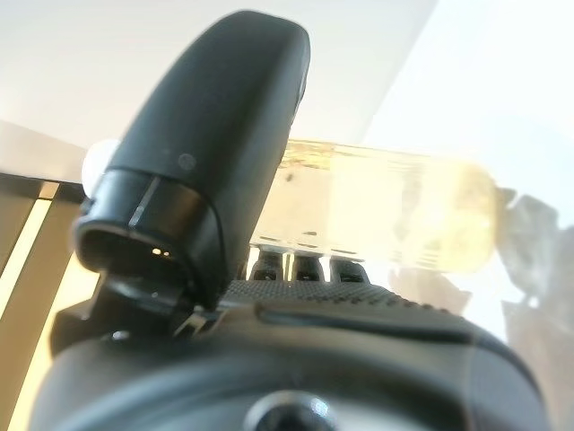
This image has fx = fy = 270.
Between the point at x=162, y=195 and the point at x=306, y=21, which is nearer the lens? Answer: the point at x=162, y=195
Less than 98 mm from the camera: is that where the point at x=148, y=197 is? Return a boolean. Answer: true
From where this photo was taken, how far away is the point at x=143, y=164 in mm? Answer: around 51 mm
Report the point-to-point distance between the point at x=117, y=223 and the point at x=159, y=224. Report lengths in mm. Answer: around 8 mm
